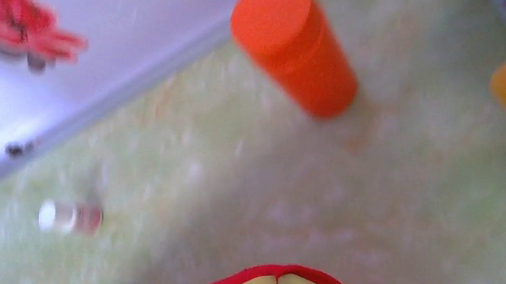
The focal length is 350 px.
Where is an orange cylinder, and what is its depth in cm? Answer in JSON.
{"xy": [281, 28], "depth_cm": 19.0}
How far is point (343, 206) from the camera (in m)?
0.261
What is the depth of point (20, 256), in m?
0.410
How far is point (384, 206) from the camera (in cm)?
24.8
